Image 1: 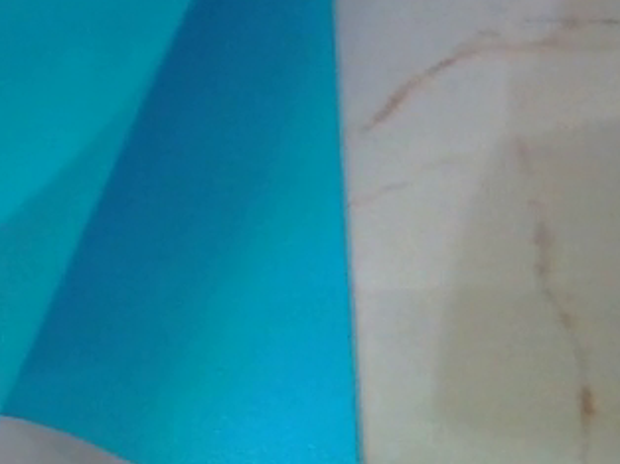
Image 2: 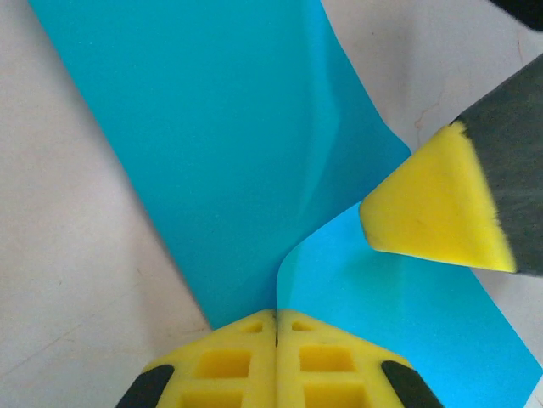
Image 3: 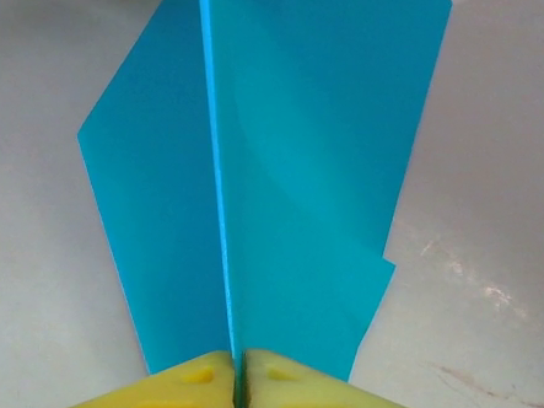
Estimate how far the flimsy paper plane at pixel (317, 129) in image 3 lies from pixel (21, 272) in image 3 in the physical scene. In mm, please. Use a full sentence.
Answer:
The flimsy paper plane at pixel (317, 129) in image 3 lies at a distance from pixel (21, 272) in image 3 of about 94 mm.
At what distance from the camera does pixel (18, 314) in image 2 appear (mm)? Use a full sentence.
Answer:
The range from the camera to pixel (18, 314) in image 2 is 74 mm.
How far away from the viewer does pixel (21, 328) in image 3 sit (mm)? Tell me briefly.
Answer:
The camera depth at pixel (21, 328) in image 3 is 123 mm.
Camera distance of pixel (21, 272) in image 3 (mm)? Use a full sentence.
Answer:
The estimated depth of pixel (21, 272) in image 3 from the camera is 129 mm.
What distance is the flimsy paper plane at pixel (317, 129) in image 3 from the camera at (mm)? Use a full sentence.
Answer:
The camera depth at the flimsy paper plane at pixel (317, 129) in image 3 is 144 mm.
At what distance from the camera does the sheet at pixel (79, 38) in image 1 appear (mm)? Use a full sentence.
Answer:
The distance between the lens and the sheet at pixel (79, 38) in image 1 is 101 mm.
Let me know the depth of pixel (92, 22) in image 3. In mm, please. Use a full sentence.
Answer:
Seen from the camera, pixel (92, 22) in image 3 lies at a depth of 168 mm.
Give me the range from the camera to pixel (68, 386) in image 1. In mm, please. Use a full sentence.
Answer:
Pixel (68, 386) in image 1 lies at roughly 129 mm from the camera.
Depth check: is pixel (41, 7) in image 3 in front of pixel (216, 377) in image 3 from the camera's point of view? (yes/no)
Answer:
No.
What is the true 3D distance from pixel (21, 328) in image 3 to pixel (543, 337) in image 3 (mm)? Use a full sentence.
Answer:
From pixel (21, 328) in image 3 to pixel (543, 337) in image 3 it is 136 mm.
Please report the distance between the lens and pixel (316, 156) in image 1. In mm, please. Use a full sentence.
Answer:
The distance between the camera and pixel (316, 156) in image 1 comes out to 83 mm.
